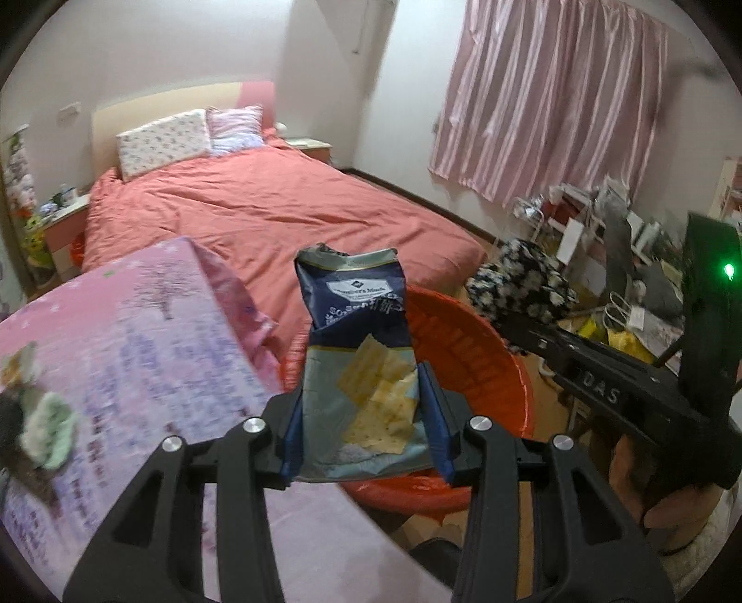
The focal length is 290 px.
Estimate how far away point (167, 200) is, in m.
1.056
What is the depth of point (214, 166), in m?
1.429
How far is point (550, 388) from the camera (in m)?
1.142
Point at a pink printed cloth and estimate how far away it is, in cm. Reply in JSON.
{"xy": [138, 352], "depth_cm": 21.8}
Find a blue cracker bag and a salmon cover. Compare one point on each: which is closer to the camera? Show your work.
Blue cracker bag: pixel (358, 343), depth ≈ 10.9 cm
Salmon cover: pixel (259, 219), depth ≈ 101.3 cm
Compare the depths: 10.9 < 101.3
Closer: blue cracker bag
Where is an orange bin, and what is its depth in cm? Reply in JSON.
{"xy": [467, 343], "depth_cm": 38.5}
